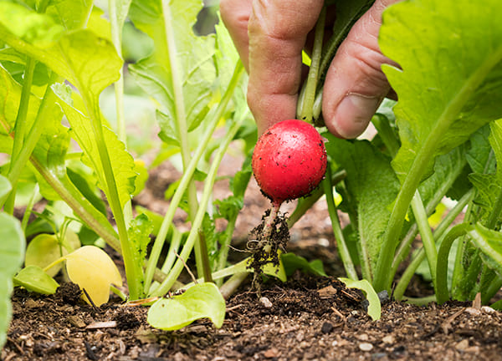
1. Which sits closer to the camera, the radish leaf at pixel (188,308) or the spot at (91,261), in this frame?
Closer: the radish leaf at pixel (188,308)
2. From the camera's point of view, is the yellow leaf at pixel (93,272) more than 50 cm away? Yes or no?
No
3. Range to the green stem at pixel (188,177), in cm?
About 27.0 cm.
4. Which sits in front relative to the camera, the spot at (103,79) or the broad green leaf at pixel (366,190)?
Pretty sure it's the spot at (103,79).
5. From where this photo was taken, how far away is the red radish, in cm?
Approximately 23.8 cm.
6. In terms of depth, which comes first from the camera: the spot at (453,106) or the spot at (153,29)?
Closer: the spot at (453,106)
